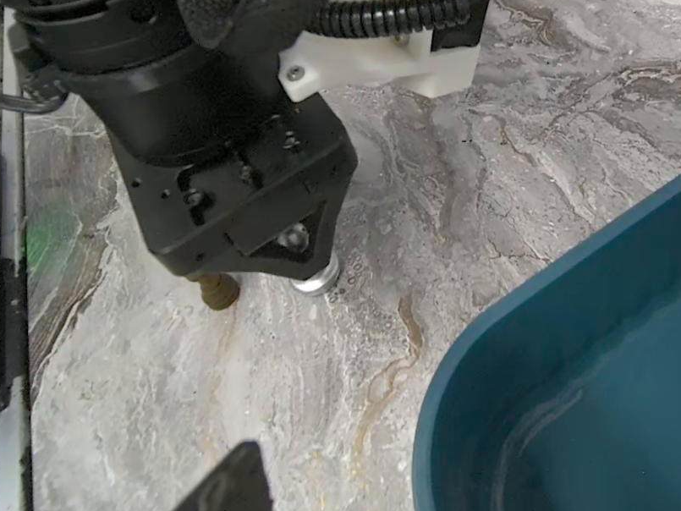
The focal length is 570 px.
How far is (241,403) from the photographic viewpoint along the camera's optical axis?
279mm

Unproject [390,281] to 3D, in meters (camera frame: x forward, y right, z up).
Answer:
(0.284, 0.026, -0.011)

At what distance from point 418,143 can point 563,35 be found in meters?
0.12

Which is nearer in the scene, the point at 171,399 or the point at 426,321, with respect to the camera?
the point at 426,321

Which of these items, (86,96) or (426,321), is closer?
(86,96)

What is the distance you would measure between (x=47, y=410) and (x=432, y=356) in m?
0.18

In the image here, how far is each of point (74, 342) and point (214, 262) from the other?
0.569 ft

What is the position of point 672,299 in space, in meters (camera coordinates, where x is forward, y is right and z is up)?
(0.223, 0.140, -0.020)

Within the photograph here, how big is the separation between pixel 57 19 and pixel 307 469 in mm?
175

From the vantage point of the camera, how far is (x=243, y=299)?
0.31 m

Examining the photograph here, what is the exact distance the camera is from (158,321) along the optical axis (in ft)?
1.05

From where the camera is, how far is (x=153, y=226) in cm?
18.3

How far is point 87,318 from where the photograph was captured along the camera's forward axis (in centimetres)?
33.7

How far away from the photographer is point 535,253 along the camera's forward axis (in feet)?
0.86

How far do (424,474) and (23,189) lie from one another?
0.34m

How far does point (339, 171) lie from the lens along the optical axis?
18.4cm

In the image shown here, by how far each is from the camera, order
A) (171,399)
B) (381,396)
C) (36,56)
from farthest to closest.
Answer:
(171,399) → (381,396) → (36,56)

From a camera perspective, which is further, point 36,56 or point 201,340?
point 201,340

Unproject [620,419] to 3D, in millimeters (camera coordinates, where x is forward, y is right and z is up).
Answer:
(211, 107, -59)

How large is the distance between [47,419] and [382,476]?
161 millimetres

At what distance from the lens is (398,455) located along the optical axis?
24.1 cm

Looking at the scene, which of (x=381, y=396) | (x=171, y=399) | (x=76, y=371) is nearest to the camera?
(x=381, y=396)

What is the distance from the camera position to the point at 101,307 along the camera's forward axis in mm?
337
